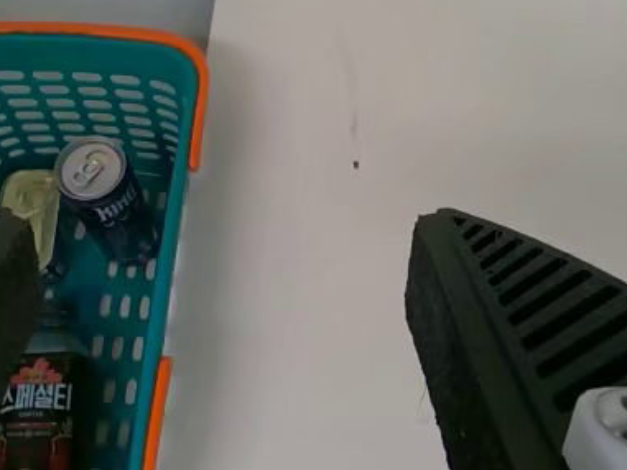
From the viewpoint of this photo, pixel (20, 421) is 0.482 meters away.
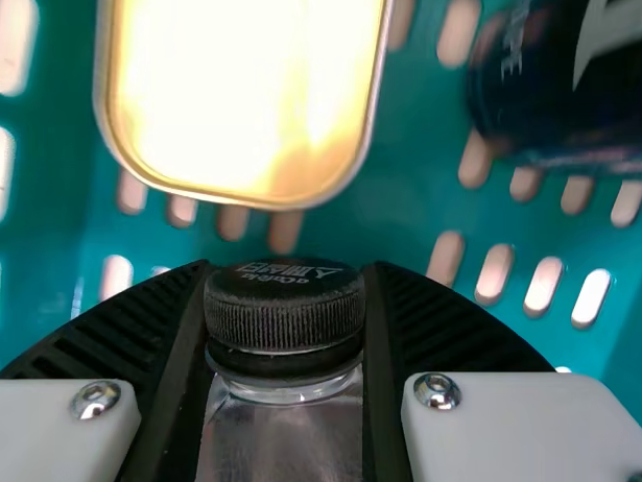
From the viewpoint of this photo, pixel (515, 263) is 0.140 meters away.
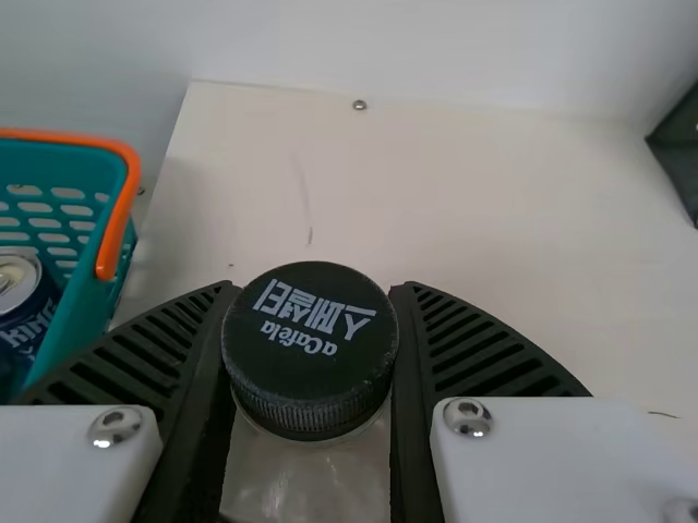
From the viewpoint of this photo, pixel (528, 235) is 0.356 meters away.
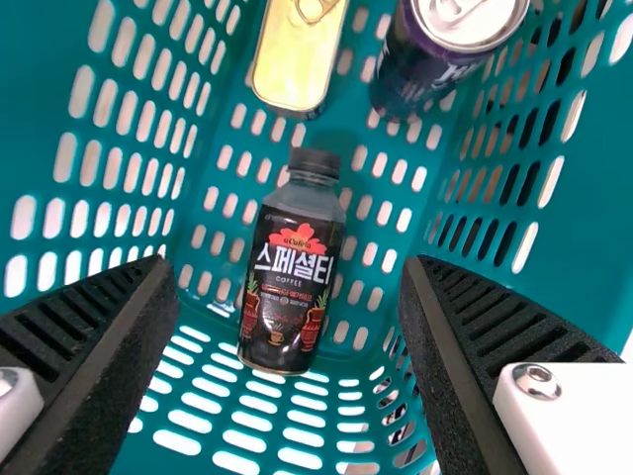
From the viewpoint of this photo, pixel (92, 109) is 0.198 meters away.
